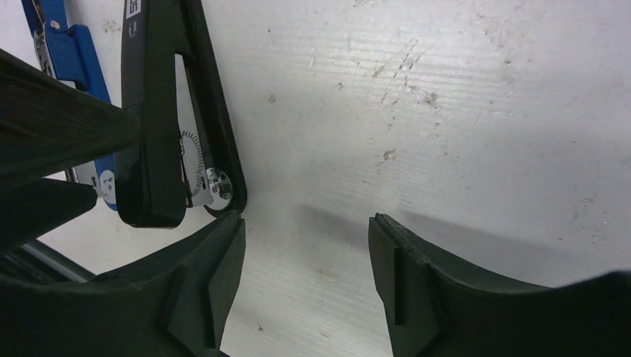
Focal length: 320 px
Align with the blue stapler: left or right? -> Left, as far as I can tell.
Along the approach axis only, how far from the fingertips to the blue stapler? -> Looks like 156 mm.
